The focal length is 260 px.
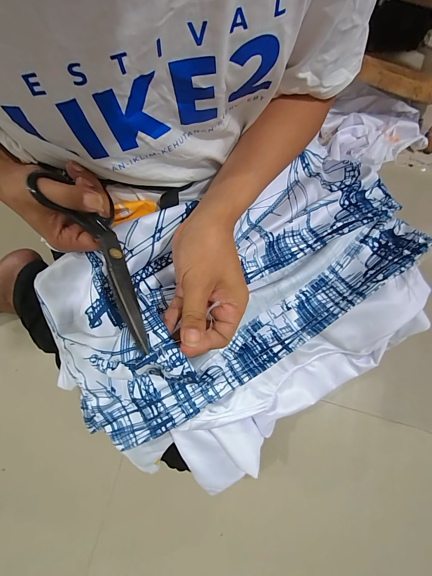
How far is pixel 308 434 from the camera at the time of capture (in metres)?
0.496

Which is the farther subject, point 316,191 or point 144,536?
point 144,536

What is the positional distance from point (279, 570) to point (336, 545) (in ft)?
0.355

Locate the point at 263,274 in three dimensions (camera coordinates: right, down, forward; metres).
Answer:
(0.067, -0.019, 0.370)

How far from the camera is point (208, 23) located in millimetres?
188

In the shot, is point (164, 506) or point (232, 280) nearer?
point (232, 280)

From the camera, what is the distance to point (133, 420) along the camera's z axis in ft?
1.104

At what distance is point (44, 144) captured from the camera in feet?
0.883

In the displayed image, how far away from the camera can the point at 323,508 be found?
0.468 meters

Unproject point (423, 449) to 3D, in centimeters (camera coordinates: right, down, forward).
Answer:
(37.5, 29.1, 47.6)

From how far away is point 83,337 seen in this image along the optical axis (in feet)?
0.928

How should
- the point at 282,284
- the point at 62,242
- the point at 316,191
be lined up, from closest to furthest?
the point at 62,242 → the point at 282,284 → the point at 316,191

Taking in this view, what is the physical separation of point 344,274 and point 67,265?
370 millimetres

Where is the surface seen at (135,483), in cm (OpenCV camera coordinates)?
(-14.1, 34.0, 46.1)

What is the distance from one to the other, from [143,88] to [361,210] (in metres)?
0.330

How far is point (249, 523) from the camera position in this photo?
0.459 metres

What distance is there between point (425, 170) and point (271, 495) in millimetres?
780

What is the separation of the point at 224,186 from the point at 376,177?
0.280 metres

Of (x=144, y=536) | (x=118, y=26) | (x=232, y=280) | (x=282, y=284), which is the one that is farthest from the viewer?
(x=144, y=536)

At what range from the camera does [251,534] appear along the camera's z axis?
1.509 feet

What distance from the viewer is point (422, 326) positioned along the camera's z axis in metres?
0.386

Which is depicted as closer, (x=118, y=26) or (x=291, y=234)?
(x=118, y=26)

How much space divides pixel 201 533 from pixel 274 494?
0.141m
